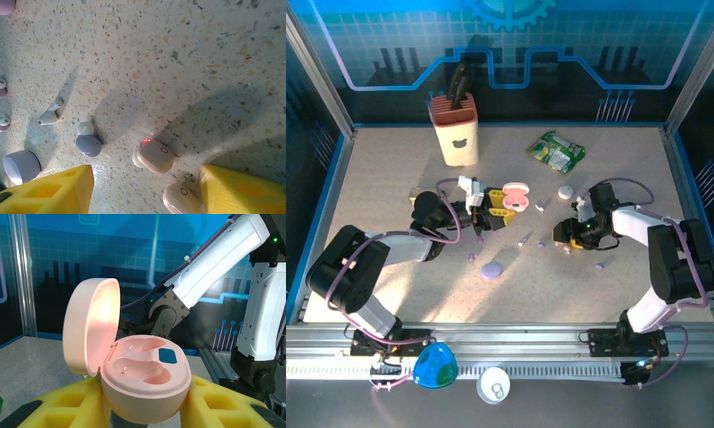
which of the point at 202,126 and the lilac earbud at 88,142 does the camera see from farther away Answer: The lilac earbud at 88,142
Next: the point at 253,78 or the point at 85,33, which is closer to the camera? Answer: The point at 253,78
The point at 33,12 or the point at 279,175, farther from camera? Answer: The point at 33,12
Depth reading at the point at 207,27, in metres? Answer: 0.073 metres
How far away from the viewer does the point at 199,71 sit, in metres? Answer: 0.079 metres
